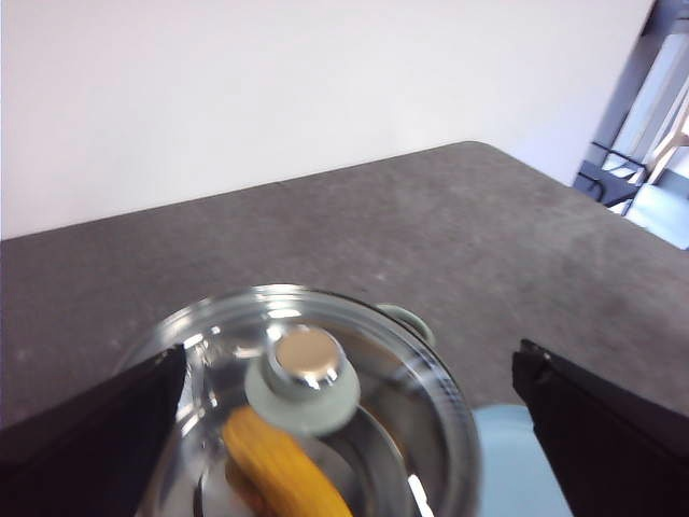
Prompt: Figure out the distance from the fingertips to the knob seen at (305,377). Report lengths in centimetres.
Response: 16.1

